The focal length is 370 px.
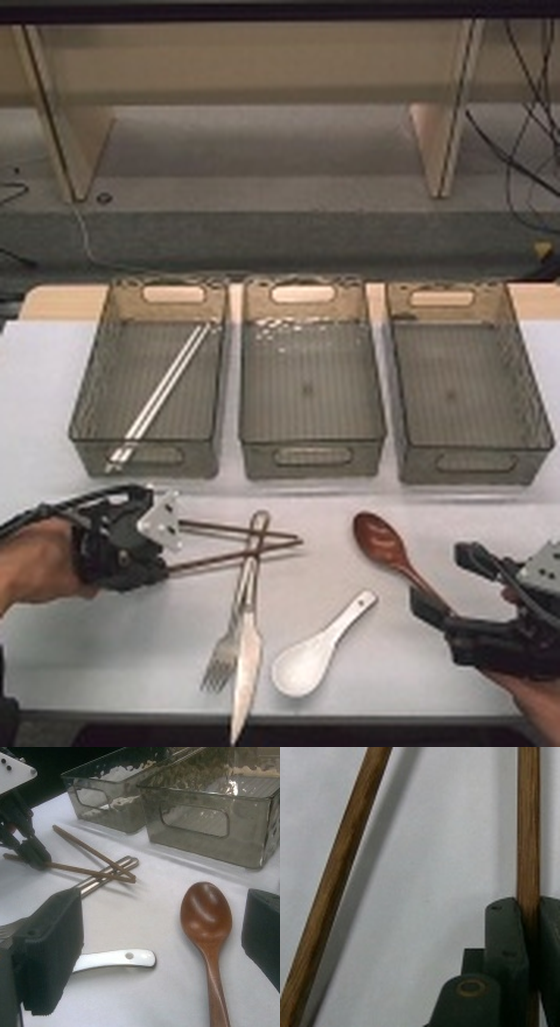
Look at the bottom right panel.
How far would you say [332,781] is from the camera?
0.128 metres

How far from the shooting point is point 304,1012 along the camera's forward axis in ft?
0.414

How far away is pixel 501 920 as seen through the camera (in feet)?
0.282

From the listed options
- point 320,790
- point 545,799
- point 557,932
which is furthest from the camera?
point 320,790

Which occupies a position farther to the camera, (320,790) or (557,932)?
(320,790)

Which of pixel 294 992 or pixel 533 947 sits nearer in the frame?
pixel 533 947

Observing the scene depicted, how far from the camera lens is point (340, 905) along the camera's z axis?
12.6cm

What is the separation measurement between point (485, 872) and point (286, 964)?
2.83 inches

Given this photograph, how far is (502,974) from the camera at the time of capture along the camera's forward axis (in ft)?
0.224

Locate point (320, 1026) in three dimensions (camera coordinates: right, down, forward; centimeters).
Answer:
(-3.1, 4.4, 12.3)

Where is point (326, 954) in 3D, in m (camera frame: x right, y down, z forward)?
(-0.029, 0.022, 0.127)

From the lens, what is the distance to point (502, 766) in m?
0.111

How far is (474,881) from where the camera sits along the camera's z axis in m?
0.113

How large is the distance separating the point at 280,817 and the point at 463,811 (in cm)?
6.1

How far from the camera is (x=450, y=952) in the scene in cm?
11.4

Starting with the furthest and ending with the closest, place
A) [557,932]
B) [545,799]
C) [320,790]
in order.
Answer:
1. [320,790]
2. [545,799]
3. [557,932]

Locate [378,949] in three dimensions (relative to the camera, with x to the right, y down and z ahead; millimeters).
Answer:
(-12, 20, 121)

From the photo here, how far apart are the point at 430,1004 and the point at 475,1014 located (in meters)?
0.059

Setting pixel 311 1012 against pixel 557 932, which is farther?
pixel 311 1012

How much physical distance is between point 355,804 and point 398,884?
0.028 metres

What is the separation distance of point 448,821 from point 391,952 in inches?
1.76

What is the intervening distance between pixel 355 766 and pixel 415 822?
0.089ft

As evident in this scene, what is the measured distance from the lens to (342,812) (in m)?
0.127
